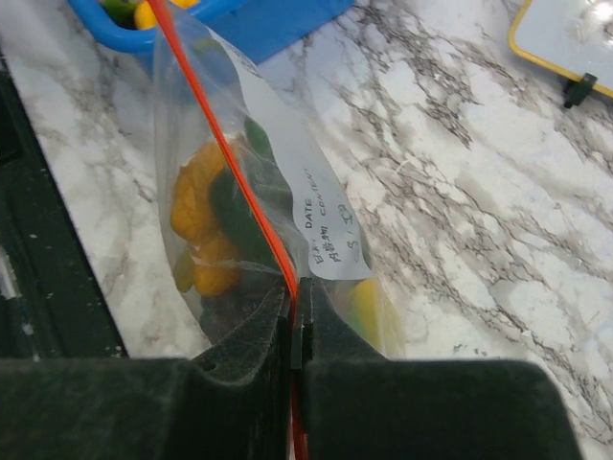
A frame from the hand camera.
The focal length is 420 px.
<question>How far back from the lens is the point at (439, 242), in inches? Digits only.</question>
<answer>15.3</answer>
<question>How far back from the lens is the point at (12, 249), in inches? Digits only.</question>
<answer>15.0</answer>
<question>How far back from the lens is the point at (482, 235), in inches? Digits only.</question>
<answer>15.4</answer>
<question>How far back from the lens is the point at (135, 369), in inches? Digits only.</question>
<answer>1.3</answer>
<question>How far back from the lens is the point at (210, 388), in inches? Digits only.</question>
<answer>1.5</answer>
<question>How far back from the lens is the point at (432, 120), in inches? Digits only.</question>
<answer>17.0</answer>
